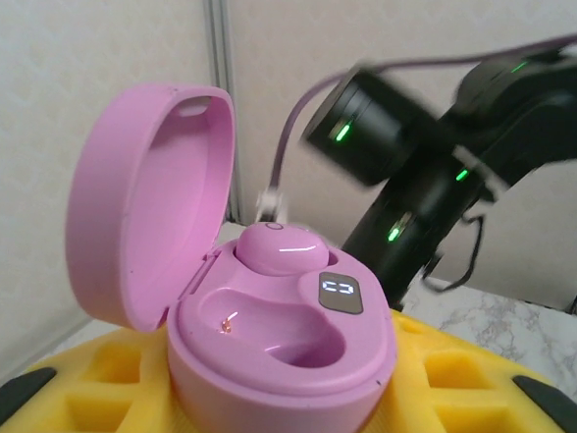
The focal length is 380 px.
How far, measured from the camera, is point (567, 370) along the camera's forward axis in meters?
0.535

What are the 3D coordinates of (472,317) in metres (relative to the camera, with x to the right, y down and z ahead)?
(0.300, 0.165, 0.628)

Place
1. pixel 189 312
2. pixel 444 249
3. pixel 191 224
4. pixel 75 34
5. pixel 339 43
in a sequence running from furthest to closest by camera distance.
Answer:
pixel 444 249, pixel 339 43, pixel 75 34, pixel 191 224, pixel 189 312

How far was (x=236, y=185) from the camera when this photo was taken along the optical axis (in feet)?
3.062

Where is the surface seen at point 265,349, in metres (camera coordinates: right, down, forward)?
(-0.004, 0.022, 0.062)

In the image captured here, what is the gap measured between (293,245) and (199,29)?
0.779 meters

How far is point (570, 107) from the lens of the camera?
209mm

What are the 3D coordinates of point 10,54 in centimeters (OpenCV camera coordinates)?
(-34.4, -20.0, 45.8)

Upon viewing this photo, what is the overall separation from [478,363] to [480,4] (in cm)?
66.0

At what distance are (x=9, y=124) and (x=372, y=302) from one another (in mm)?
565

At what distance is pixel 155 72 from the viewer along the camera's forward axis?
2.193ft

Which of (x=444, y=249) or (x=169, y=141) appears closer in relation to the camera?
(x=169, y=141)

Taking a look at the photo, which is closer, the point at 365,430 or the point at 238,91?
the point at 365,430

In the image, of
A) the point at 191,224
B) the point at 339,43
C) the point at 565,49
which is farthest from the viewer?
the point at 339,43

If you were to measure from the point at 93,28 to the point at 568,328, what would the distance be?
2.800ft

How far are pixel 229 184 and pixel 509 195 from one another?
691 mm

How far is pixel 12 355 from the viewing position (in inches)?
21.70

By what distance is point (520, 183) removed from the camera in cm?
64.7

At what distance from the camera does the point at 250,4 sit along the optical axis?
2.396ft

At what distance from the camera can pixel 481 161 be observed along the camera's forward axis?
23.0 centimetres

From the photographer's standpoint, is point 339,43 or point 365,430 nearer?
point 365,430

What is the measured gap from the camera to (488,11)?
1.864 feet

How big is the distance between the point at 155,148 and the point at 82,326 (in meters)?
0.668
